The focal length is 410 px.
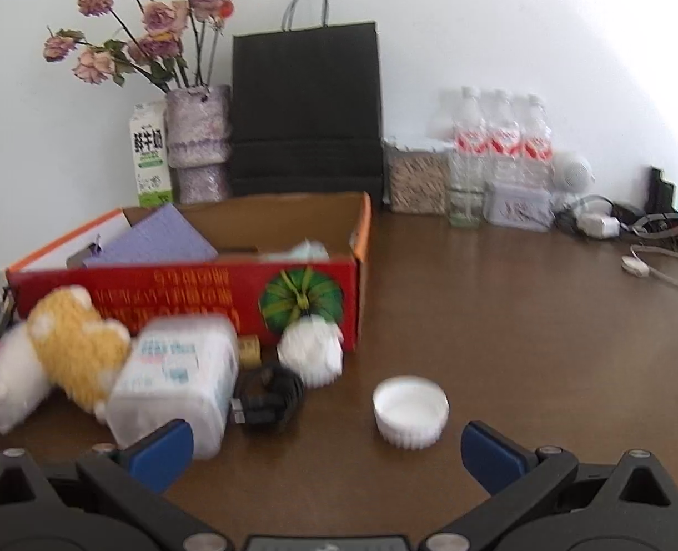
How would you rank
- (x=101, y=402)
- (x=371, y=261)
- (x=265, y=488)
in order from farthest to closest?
(x=371, y=261), (x=101, y=402), (x=265, y=488)

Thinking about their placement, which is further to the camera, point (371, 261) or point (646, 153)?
point (646, 153)

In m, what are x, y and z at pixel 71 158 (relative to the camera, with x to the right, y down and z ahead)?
(-0.665, -0.319, 0.857)

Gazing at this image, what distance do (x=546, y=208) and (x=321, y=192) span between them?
0.38 metres

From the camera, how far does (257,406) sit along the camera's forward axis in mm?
219

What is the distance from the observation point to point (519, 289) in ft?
1.32

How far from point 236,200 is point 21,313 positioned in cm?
28.2

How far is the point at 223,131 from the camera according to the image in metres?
0.70

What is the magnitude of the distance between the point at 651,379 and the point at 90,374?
400 millimetres

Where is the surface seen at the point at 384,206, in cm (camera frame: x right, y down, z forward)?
(7.8, -11.9, 70.6)

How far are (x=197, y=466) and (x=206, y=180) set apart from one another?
24.69 inches

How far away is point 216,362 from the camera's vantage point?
0.721ft

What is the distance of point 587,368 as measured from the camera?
0.27 meters

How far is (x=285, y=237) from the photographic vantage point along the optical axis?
50.5cm

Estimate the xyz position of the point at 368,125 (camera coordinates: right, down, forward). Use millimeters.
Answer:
(48, -243, 637)

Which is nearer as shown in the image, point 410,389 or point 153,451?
point 153,451

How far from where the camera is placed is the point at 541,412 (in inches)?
8.98

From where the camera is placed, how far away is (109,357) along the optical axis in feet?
0.72

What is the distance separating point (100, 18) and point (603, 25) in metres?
1.08

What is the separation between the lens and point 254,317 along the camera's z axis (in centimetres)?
29.0

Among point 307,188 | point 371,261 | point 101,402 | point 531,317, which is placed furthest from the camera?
point 307,188

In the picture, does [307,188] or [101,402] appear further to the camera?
[307,188]

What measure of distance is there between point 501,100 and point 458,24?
16.9 centimetres
